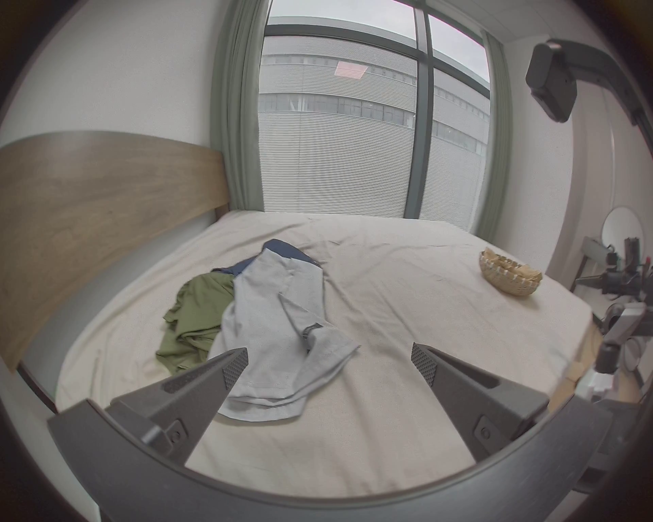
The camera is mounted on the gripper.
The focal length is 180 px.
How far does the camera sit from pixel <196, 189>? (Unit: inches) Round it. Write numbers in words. Thirty inches
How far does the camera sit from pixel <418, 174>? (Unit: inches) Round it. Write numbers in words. Fifty-four inches
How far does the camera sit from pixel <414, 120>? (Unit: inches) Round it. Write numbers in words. Forty-eight inches
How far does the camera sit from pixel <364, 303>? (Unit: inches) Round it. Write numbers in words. Seventeen inches
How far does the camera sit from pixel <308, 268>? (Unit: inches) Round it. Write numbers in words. Twenty-one inches
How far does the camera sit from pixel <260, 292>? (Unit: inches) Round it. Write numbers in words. Sixteen inches
